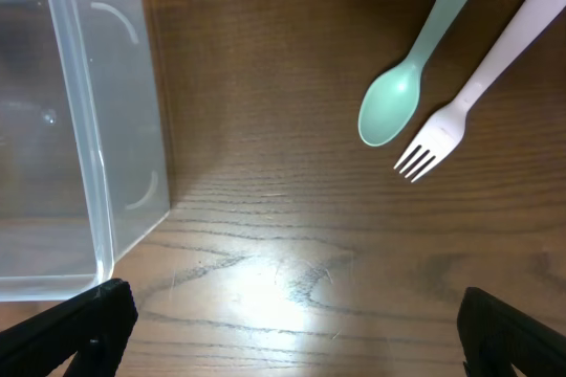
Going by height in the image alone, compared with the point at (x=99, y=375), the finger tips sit higher.
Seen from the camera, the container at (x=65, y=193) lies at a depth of 26cm.
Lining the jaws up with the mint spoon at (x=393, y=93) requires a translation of 7cm to the right and 3cm up.
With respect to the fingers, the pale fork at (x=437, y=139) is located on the right.
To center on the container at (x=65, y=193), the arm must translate left.
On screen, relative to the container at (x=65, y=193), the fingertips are lower.
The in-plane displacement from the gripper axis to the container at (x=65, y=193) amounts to 18cm to the left and 4cm down.
